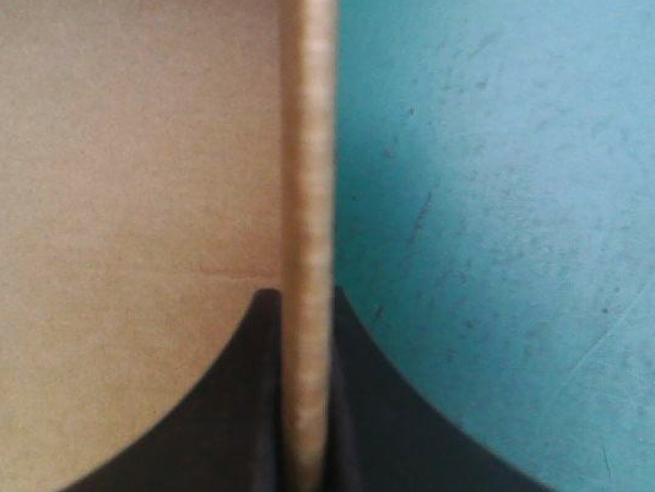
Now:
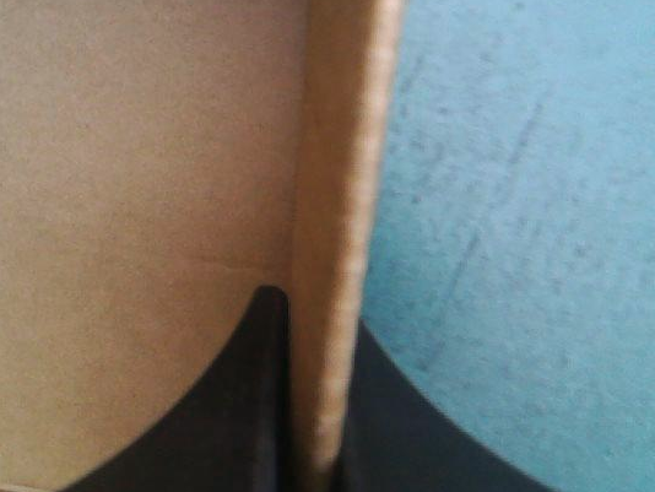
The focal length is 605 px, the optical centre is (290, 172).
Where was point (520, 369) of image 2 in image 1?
hidden
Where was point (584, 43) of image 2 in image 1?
[468, 143]
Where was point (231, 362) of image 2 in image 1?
on the gripper
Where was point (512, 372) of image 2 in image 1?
hidden
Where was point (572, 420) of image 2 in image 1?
hidden
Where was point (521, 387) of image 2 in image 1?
hidden
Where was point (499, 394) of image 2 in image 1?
hidden
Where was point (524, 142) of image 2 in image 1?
[418, 225]
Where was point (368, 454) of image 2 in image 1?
on the gripper
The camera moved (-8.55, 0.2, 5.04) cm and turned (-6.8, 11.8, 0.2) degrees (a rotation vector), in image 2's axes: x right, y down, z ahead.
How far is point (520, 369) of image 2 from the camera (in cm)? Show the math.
Same point in image 1: hidden, so can't triangulate
Estimated depth ≈ 22.1 cm
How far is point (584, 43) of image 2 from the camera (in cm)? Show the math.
Same point in image 1: (468, 143)
Lens distortion: small
With the camera's turn undone = (468, 143) rotated by (6.8, -11.8, -0.2) degrees = (340, 72)
Shift in x = 340 − 584 = -244 px
Pixels from centre = 340 − 290 = 50 px
Depth = (focal length × move right − pixels from centre × move ahead) ÷ shift = (605 × (-8.55) − 50 × 5.04) ÷ (-244) = (-5172.75 − 252) ÷ (-244) = -5424.75 ÷ (-244) = 22.2 cm
